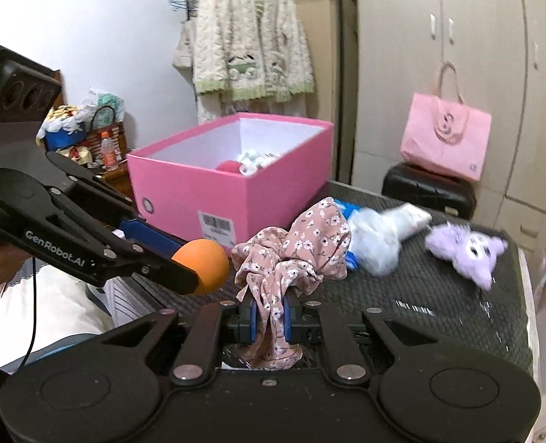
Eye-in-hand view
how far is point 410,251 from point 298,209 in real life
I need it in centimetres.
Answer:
17.0 centimetres.
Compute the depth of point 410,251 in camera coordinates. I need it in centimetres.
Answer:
32.3 centimetres.
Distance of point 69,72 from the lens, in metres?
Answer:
0.932 metres.
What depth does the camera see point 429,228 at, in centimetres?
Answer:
36.6 centimetres.
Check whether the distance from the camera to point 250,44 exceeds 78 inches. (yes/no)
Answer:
No.
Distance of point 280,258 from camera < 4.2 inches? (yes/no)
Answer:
No.
